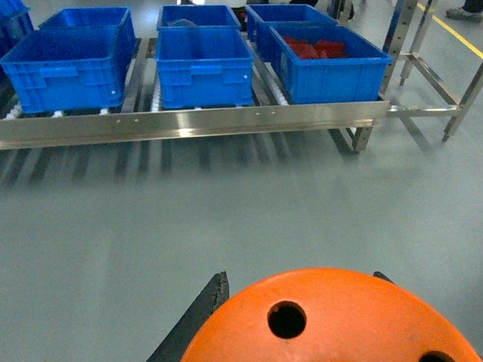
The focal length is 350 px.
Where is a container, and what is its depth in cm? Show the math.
Position in the image: (190, 67)
Opposite edges: (157, 68), (252, 64)
Size in the image = √((252 − 157)² + (68 − 64)²) = 95 px
Real size ≈ 31.0 cm
Depth = focal length × real size ÷ size in the image = 350 × 31.0 ÷ 95 = 114.2 cm
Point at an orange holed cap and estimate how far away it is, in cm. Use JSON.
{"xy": [313, 344], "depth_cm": 7.6}
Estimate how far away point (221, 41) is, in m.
1.496
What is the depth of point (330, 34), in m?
1.582
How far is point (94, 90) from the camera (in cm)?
117.4
